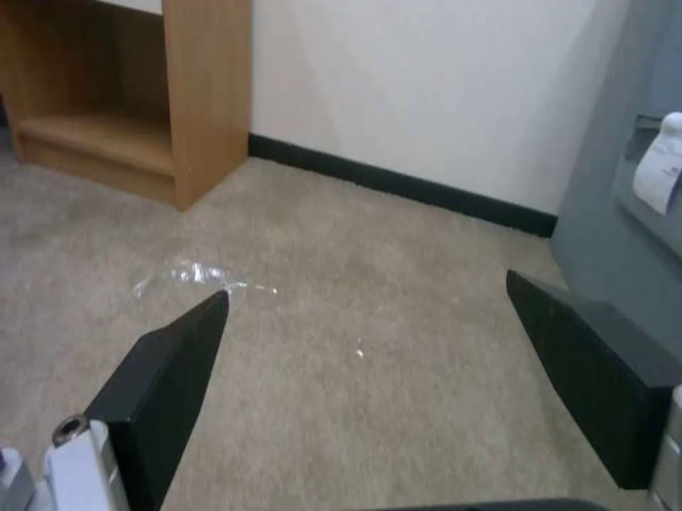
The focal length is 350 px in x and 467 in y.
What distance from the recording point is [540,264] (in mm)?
800

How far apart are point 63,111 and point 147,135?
22.2cm

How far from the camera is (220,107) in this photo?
79.8cm

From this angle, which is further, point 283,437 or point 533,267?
point 533,267

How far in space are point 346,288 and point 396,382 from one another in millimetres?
176

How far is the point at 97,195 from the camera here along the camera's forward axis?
709 mm

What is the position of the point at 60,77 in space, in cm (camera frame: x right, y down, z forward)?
(-65.2, -30.3, 80.5)

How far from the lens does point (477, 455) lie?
418mm

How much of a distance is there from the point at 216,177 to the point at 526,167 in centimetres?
75.1

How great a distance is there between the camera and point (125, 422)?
0.243 feet

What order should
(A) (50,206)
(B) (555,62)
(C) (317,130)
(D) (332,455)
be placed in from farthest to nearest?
(C) (317,130)
(B) (555,62)
(A) (50,206)
(D) (332,455)

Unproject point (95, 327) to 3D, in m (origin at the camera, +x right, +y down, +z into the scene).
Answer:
(-0.331, 0.077, 0.468)

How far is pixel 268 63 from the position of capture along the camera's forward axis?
90.7 centimetres

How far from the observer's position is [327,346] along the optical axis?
0.51 meters

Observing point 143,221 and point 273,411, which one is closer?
point 273,411

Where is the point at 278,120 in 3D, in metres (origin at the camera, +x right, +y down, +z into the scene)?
(-0.171, -0.269, 0.952)

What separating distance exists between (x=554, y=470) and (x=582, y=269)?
38.4 cm

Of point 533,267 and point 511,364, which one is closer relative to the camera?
point 511,364

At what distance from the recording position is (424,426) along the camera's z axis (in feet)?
1.43

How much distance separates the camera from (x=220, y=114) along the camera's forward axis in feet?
2.63

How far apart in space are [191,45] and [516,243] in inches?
31.11

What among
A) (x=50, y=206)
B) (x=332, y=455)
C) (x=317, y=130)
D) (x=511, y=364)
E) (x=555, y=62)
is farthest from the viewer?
(x=317, y=130)

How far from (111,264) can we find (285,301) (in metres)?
0.29
